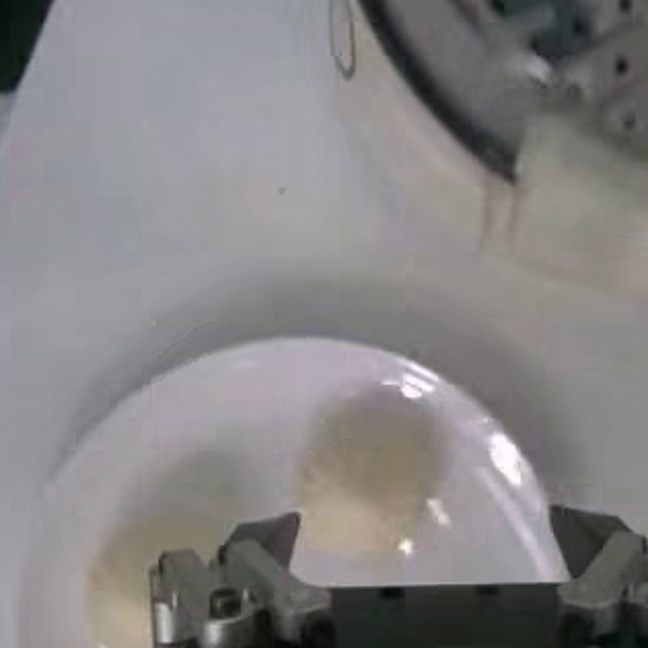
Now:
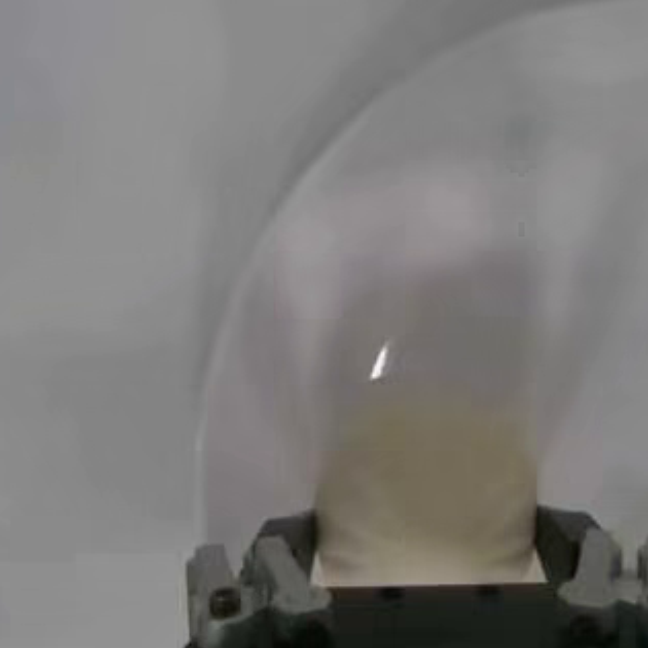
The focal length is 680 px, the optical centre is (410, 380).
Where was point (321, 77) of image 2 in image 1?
[194, 318]
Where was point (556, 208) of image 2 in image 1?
[300, 439]
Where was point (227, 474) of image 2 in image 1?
[47, 533]
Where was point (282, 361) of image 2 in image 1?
[107, 477]
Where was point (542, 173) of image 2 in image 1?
[297, 418]
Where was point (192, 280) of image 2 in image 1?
[72, 407]
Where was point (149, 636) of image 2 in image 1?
out of view
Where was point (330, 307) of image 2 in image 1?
[147, 454]
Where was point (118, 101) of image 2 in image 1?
[67, 290]
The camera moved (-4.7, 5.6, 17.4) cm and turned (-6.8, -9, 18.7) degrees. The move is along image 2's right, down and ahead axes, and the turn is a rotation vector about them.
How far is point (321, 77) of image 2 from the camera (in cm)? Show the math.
Same point in image 1: (194, 318)
Lens distortion: small
Corrected for the turn = (194, 318) rotated by (6.8, 9, -18.7) degrees = (282, 295)
Disparity in y = 295 − 77 = 218 px
Pixels from centre = 295 − 380 = -85 px
Depth = (focal length × move down − pixels from centre × move ahead) / disparity = (680 × 5.6 − (-85) × 17.4) / 218 = (3808 − (-1479)) / 218 = 5287 / 218 = 24.3 cm
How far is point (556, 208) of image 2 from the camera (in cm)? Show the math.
Same point in image 1: (300, 439)
Lens distortion: small
Corrected for the turn = (300, 439) rotated by (6.8, 9, -18.7) degrees = (418, 374)
Disparity in y = 374 − 208 = 166 px
Pixels from centre = 374 − 380 = -6 px
Depth = (focal length × move down − pixels from centre × move ahead) / disparity = (680 × 5.6 − (-6) × 17.4) / 166 = (3808 − (-104.4)) / 166 = 3912.4 / 166 = 23.6 cm
